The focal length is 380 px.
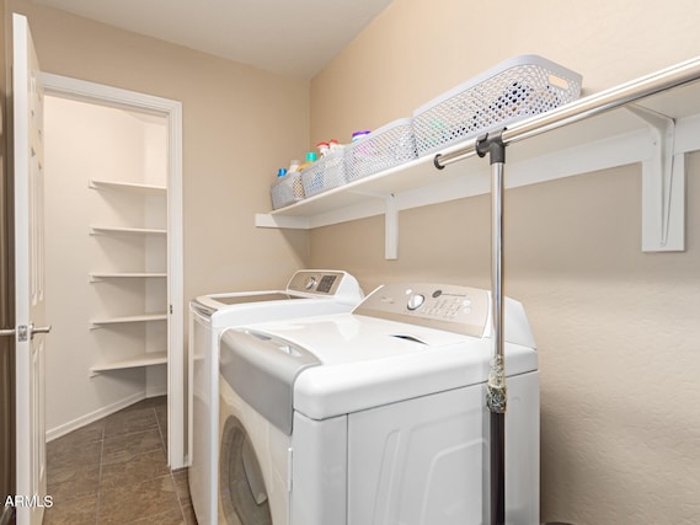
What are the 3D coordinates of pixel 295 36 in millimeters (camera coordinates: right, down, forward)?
(-294, -1243, 2113)

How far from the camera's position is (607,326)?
0.99 meters

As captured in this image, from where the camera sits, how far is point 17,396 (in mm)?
1288

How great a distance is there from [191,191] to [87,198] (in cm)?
123

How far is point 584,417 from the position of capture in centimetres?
103

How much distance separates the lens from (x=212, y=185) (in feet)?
7.59

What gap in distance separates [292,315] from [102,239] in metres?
2.31

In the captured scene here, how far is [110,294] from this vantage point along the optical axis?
10.1 feet

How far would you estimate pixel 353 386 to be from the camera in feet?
2.29

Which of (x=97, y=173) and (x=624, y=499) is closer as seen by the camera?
(x=624, y=499)

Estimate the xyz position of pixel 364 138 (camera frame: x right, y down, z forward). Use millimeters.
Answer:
(57, -467, 1439)

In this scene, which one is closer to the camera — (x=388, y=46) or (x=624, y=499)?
(x=624, y=499)

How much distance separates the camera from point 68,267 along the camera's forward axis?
2.80m

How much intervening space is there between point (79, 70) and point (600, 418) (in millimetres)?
2643

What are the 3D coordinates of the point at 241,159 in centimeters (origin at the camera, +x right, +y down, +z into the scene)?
(-67, -64, 241)

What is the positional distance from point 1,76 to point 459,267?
2101 millimetres

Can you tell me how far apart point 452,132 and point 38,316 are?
176 cm

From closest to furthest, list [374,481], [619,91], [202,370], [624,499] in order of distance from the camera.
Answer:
[619,91]
[374,481]
[624,499]
[202,370]

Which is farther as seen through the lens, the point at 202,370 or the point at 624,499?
the point at 202,370

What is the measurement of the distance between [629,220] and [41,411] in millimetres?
2315

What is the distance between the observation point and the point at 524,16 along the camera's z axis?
1.21 m

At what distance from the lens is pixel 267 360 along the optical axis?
0.83 meters

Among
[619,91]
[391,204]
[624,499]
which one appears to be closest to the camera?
[619,91]
